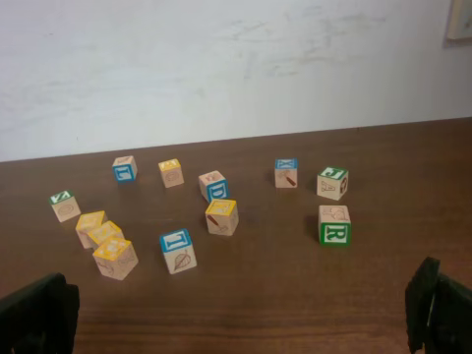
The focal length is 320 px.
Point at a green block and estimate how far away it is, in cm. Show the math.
Position in the image: (333, 230)
Edges: (320, 234), (350, 234)
Apparent size = 350 − 320 = 30 px
Physical size ≈ 3.1 cm
Distance from the camera = focal length × physical size ÷ apparent size = 320 × 3.1 ÷ 30 = 33.1 cm
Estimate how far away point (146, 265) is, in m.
0.351
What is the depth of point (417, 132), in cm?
55.8
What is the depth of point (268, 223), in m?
0.388
